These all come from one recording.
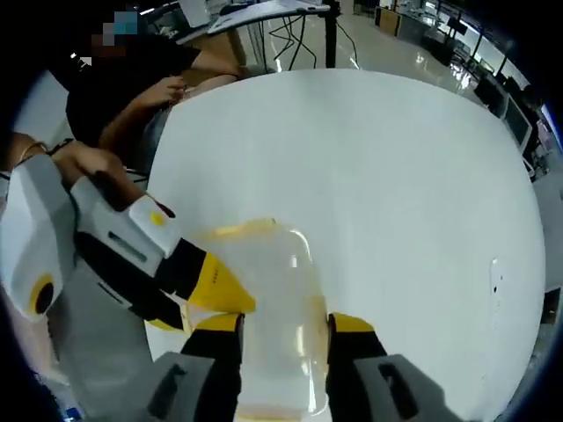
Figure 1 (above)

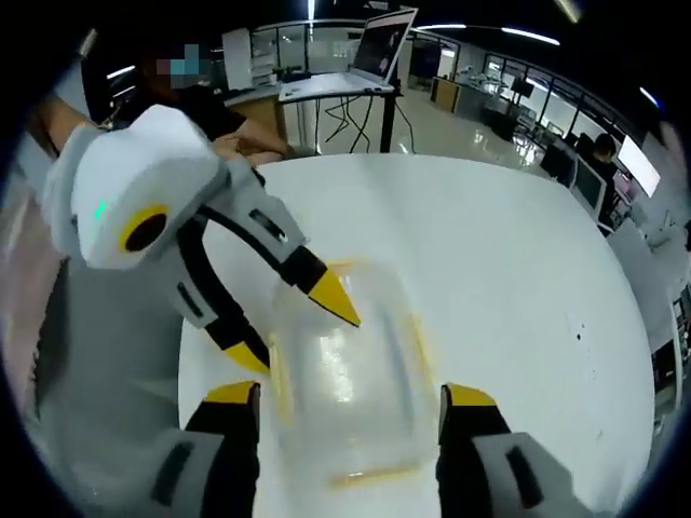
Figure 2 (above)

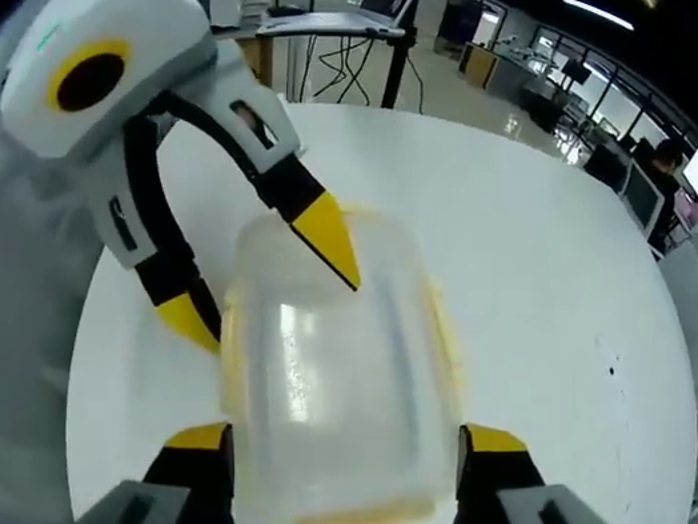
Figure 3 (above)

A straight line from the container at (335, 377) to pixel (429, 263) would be 5.6 inches long.
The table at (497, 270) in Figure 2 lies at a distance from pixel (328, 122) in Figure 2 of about 106.0 inches.
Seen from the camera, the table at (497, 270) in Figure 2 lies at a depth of 11.5 inches.
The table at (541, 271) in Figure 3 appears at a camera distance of 11.3 inches.
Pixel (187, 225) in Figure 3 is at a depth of 9.7 inches.
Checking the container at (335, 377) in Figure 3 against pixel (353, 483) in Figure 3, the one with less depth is pixel (353, 483) in Figure 3.
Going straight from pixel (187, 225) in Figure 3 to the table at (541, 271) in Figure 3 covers 15.8 inches.
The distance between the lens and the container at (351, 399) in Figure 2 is 7.9 inches.
